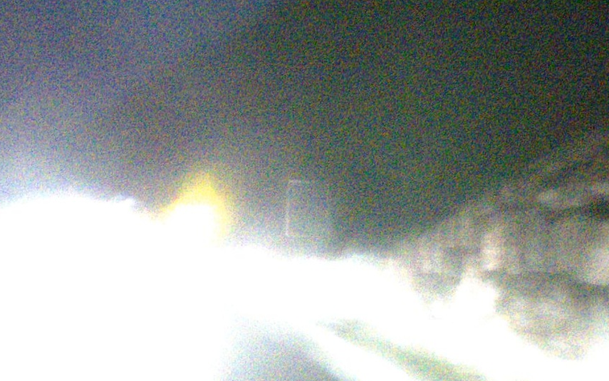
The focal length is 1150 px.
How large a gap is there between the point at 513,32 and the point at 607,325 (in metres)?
34.2

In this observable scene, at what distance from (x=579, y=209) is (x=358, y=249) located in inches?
862

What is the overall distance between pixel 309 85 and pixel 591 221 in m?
50.0

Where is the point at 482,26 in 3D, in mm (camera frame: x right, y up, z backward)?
(5837, 5102, -38332)

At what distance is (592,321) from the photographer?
9952 mm

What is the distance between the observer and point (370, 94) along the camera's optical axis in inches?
1477

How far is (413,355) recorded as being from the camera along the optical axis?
15374mm

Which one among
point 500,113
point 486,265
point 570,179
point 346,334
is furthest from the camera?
point 500,113

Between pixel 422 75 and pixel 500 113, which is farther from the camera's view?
pixel 422 75

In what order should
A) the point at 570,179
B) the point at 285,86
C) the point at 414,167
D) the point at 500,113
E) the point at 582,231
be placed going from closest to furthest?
the point at 582,231 < the point at 570,179 < the point at 500,113 < the point at 414,167 < the point at 285,86

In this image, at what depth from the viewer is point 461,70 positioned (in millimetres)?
38305

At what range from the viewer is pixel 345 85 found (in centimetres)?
5906

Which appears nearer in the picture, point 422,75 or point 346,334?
point 346,334

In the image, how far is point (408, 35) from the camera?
37.6 metres

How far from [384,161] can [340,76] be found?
1984cm

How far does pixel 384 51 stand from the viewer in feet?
125

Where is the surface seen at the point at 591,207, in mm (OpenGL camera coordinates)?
(2550, -151, -10353)

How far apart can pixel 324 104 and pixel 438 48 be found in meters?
21.5

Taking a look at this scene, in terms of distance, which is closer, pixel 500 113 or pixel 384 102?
pixel 500 113

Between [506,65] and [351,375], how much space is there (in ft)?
82.5

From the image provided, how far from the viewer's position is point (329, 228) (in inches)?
1711

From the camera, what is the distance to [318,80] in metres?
58.8

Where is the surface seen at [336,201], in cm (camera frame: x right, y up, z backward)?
(119, -38, -4295)
